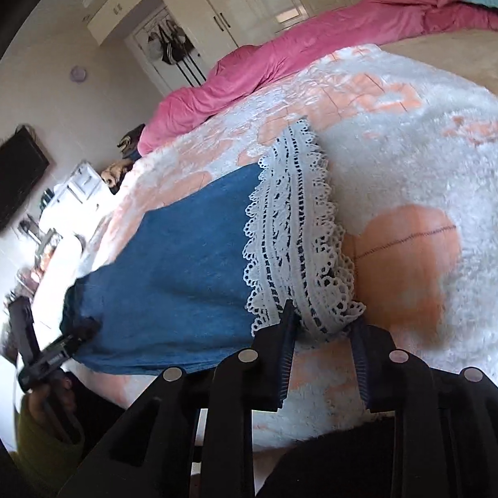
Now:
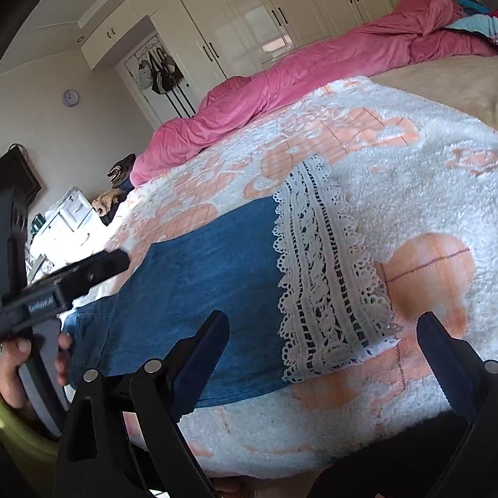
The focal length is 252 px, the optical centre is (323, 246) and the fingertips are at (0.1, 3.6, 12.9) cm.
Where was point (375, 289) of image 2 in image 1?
[330, 270]
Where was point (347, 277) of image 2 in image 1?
[307, 253]
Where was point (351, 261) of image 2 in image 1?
[314, 235]
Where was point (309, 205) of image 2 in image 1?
[287, 171]
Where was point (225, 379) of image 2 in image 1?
[193, 346]
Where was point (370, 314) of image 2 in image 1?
[325, 298]
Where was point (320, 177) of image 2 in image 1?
[303, 142]
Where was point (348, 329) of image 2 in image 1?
[306, 314]
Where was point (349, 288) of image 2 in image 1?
[307, 266]
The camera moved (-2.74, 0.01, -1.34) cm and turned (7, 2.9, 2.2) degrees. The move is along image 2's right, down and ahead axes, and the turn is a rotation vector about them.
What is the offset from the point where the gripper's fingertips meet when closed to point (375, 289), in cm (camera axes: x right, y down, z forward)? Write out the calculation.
In image 1: (330, 270)
Lens distortion: small
Corrected for the turn = (330, 270) rotated by (-7, -2.9, -2.2) degrees = (319, 302)
Shift in x = 319 - 375 = -56 px
Pixels from centre = 319 - 323 = -4 px
Depth = (focal length * move right - pixels from centre * move ahead) / shift = (252 * (-2.74) - (-4) * (-1.34)) / (-56) = (-690.48 - 5.36) / (-56) = -695.84 / (-56) = 12.4 cm
Right of the camera = (x - centre x) * depth / focal length = (375 - 323) * 12.4 / 252 = 2.6 cm
Down from the camera = (y - centre y) * depth / focal length = (289 - 246) * 12.4 / 252 = 2.1 cm
From the fingertips = (right, down, depth) - fingertips = (2.6, 2.1, 12.4) - (0.1, 3.6, 12.9) = (2.5, -1.5, -0.5) cm
Between the fingers? maybe
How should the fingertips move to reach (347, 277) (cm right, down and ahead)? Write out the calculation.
In image 1: (307, 253)
Lens distortion: small
Corrected for the turn = (307, 253) rotated by (-7, -2.9, -2.2) degrees = (295, 285)
Shift in x = 295 - 347 = -52 px
Pixels from centre = 295 - 323 = -28 px
Depth = (focal length * move right - pixels from centre * move ahead) / shift = (252 * (-2.74) - (-28) * (-1.34)) / (-52) = (-690.48 - 37.52) / (-52) = -728 / (-52) = 14.0 cm
Right of the camera = (x - centre x) * depth / focal length = (347 - 323) * 14.0 / 252 = 1.3 cm
Down from the camera = (y - centre y) * depth / focal length = (277 - 246) * 14.0 / 252 = 1.7 cm
From the fingertips = (right, down, depth) - fingertips = (1.3, 1.7, 14.0) - (0.1, 3.6, 12.9) = (1.2, -1.9, 1.1) cm
Between the fingers? no
